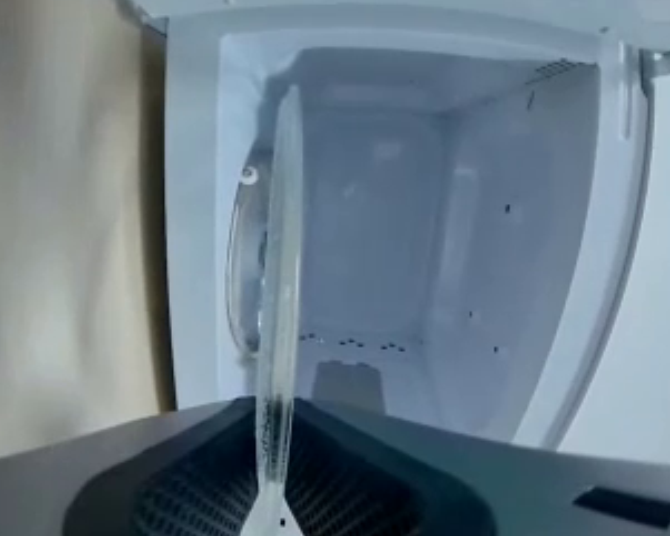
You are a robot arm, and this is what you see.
Operator: I'd like the distance from the camera to the point at column 103, row 241. Use cm.
Robot: ~13.3 cm
Operator: How much farther away does the point at column 479, row 183 sit than the point at column 564, row 165? Use cm.
Robot: ~15.0 cm
Operator: Distance of the point at column 196, row 3 from the lens? Use cm.
Robot: ~10.3 cm
Operator: Please report the distance between the lens and the point at column 172, row 319. Use cm.
Robot: ~17.0 cm
Operator: Is distance camera to the point at column 326, row 270 smaller than 20 cm?
Robot: No
Operator: camera to the point at column 63, row 383 distance pls
Use cm.
Robot: ~11.3 cm
Operator: Give an estimate of the distance between the point at column 196, row 3 and the point at column 103, row 241. Use cm.
Robot: ~11.4 cm
